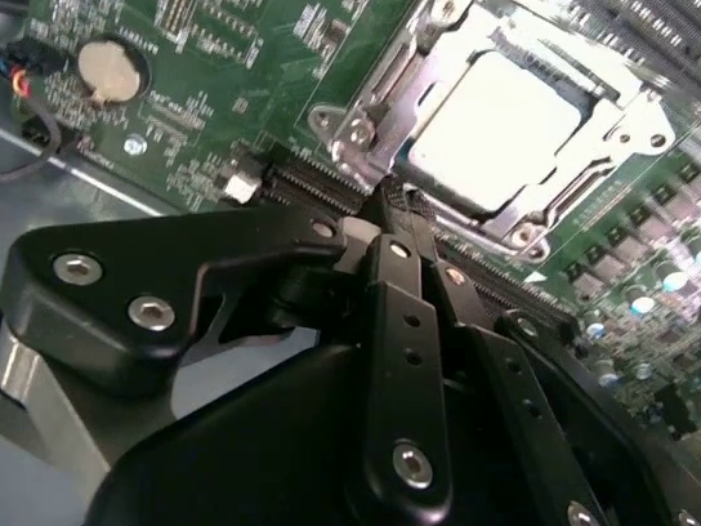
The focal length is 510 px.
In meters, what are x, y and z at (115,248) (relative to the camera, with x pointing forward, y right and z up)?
(0.079, -0.036, 0.002)

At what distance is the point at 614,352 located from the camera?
0.717 feet

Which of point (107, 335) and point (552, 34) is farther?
point (552, 34)

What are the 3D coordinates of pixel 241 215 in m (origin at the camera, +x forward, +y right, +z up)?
(0.101, -0.021, 0.009)

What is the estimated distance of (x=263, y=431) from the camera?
2.64 inches

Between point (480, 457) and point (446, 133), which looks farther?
point (446, 133)

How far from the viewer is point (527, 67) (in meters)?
0.148

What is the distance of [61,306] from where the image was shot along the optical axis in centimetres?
6.6

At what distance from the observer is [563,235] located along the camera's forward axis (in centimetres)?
18.6

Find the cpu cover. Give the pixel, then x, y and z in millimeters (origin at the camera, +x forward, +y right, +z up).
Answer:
[446, 32], at (142, 27, 66)

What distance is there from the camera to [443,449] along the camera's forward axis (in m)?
0.068

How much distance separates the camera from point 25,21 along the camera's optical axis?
6.88 inches

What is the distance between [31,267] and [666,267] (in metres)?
0.198

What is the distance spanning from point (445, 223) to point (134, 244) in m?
0.128

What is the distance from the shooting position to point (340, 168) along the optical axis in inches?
6.95

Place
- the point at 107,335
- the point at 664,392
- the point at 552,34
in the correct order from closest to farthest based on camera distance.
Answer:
the point at 107,335 → the point at 552,34 → the point at 664,392

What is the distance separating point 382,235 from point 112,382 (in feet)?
0.231

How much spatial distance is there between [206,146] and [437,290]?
106 mm
